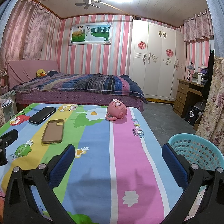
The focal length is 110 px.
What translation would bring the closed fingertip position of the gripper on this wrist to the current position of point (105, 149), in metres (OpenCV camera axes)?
(-0.030, 0.073, 0.173)

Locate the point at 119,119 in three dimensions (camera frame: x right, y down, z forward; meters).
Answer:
(0.035, 0.034, 0.480)

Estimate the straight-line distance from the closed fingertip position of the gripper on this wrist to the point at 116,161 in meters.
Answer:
0.160

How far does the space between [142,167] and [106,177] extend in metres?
0.093

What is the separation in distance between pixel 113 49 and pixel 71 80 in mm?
2045

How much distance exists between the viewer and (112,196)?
0.166 meters

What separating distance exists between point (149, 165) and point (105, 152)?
5.12 inches

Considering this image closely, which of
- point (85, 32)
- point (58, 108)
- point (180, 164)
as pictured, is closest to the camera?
point (180, 164)

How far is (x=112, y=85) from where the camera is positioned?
1236mm

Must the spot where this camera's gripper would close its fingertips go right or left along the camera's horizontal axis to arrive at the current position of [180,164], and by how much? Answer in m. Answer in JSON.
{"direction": "right", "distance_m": 0.048}

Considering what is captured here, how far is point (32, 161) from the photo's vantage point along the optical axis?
0.694 feet

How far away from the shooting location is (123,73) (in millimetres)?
3024

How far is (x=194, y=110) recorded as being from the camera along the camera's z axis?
1.483 m

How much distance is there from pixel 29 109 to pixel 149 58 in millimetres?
2605

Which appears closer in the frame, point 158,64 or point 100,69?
point 158,64

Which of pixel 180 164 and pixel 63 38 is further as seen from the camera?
pixel 63 38

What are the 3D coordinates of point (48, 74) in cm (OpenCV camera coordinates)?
(-162.4, -94.5, 223.8)

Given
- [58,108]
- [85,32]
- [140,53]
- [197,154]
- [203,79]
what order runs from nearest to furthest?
[197,154] < [58,108] < [203,79] < [140,53] < [85,32]

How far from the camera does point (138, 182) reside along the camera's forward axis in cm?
19.8

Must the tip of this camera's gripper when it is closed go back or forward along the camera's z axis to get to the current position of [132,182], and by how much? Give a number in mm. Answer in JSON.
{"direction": "forward", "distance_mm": 68}

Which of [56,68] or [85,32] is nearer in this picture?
[85,32]

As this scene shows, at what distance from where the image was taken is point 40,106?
555mm

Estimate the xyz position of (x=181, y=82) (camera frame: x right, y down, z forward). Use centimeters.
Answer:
(144.8, -62.6, 180.7)

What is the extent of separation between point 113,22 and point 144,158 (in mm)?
3565

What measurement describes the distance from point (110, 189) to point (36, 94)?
1575 mm

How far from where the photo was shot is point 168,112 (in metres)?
1.994

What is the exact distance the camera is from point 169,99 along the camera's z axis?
8.540 feet
